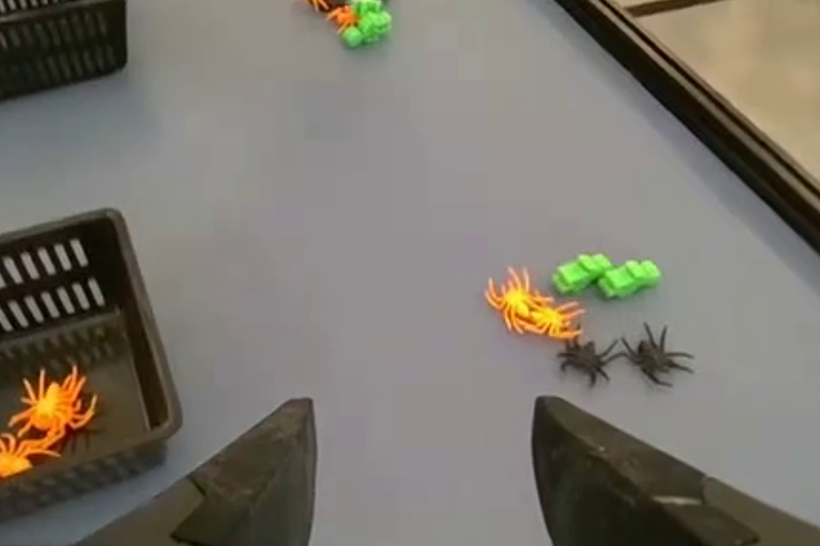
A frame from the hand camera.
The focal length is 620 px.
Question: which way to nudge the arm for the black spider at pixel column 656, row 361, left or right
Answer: right

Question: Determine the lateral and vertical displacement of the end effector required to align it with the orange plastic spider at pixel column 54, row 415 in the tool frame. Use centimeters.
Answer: left: 14.1 and down: 6.8

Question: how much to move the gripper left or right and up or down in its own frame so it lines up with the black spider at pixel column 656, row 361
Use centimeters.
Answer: right: 13.2 and down: 6.4

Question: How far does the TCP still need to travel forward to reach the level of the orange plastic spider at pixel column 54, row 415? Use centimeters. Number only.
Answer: 13.5

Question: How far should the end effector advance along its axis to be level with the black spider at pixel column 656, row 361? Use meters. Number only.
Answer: 0.183

